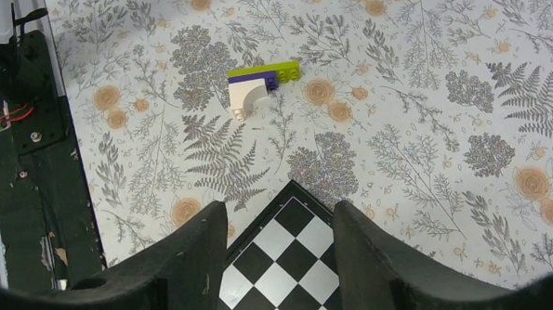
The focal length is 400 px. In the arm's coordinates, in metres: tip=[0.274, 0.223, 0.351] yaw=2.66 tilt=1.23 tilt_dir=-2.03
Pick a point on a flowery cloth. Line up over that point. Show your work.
Flowery cloth: pixel (459, 120)
Spot straight below the gripper: (307, 276)
Offset right in the image ≈ 0.202 m
Offset up in the image ≈ 0.195 m
Image right, in the arm's axes = (cos(yaw), sin(yaw)) = (cos(2.66), sin(2.66)) = (-0.886, 0.463)
Image up, in the arm's axes = (-sin(yaw), cos(yaw)) = (-0.463, -0.886)
Move = offset right × image right + offset up × image up = 0.202 × (-0.886, 0.463) + 0.195 × (-0.463, -0.886) = (-0.269, -0.079) m
Goal = tip + move = (0.274, 0.223) + (-0.269, -0.079) = (0.005, 0.144) m
Distance to move = √((-0.269)² + (-0.079)²) = 0.280 m
Lined up already (within 0.02 m)? 0.280 ≥ 0.02, so no
